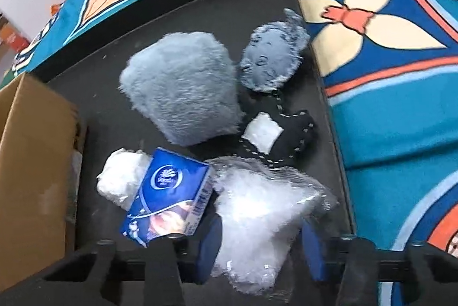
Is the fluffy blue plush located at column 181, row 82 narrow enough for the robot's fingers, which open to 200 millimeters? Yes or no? yes
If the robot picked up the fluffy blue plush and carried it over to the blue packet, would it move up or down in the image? down
